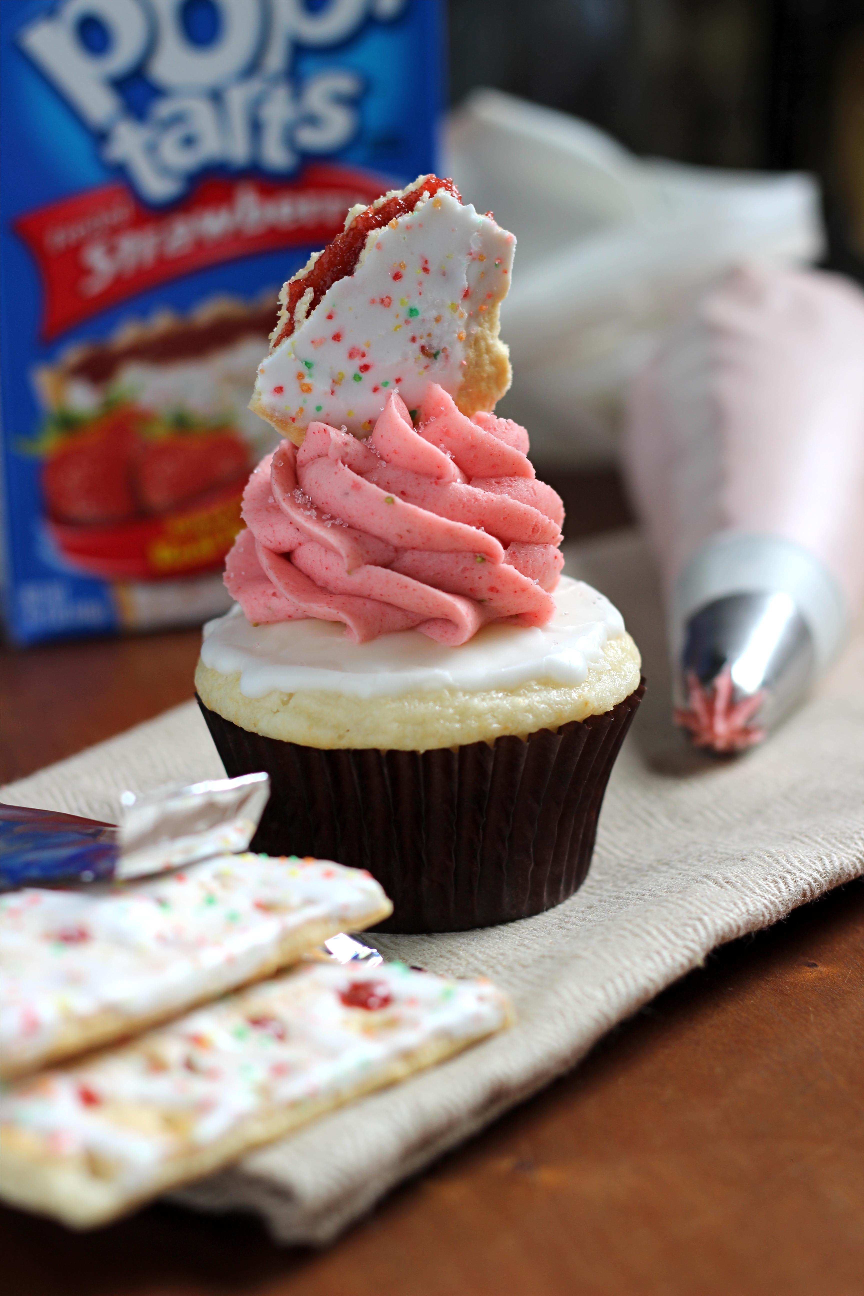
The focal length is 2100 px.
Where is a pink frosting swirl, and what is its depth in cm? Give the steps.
Location: (402, 528)
Opposite edges: (236, 541), (562, 517)
Size in pixels = √((562 - 236)² + (541 - 517)²) = 327 px
Actual size ≈ 5.1 cm
Depth = focal length × actual size / size in pixels = 2100 × 5.1 / 327 = 32.8 cm
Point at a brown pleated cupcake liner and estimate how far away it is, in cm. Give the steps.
Location: (443, 817)
Opposite edges: (226, 770), (595, 821)
Size in pixels = √((595 - 226)² + (821 - 770)²) = 373 px
Actual size ≈ 5.9 cm
Depth = focal length × actual size / size in pixels = 2100 × 5.9 / 373 = 33.2 cm
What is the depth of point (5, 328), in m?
0.47
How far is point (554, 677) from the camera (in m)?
0.33
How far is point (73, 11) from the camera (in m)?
0.45
